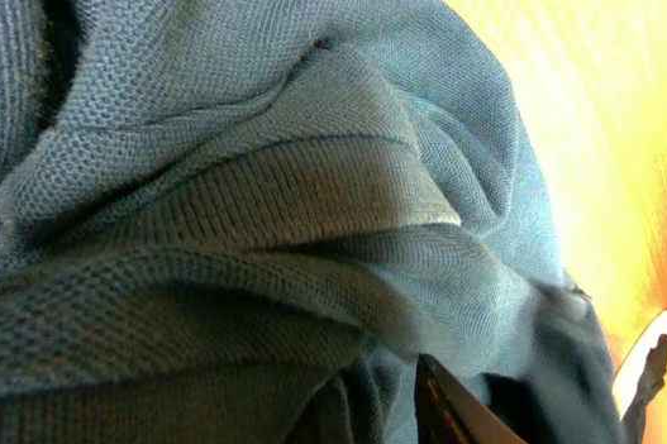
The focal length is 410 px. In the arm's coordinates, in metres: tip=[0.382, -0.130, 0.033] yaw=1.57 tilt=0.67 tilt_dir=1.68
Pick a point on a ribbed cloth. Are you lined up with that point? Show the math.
Ribbed cloth: at (243, 214)
Spot straight below the gripper: (334, 373)
Error right in the picture ≈ -0.013 m
Error up in the picture ≈ 0.038 m
Picture right, in the arm's axes = (cos(yaw), sin(yaw)) = (cos(1.57), sin(1.57)) = (0.001, 1.000)
Picture up, in the arm's axes = (-sin(yaw), cos(yaw)) = (-1.000, 0.001)
Move = error right · picture right + error up · picture up = -0.013 · (0.001, 1.000) + 0.038 · (-1.000, 0.001) = (-0.038, -0.013) m
New position = tip + move = (0.382, -0.130) + (-0.038, -0.013) = (0.344, -0.143) m
Length of the move = √((-0.038)² + (-0.013)²) = 0.040 m
Lined up (within 0.02 m)? 0.040 ≥ 0.02, so no
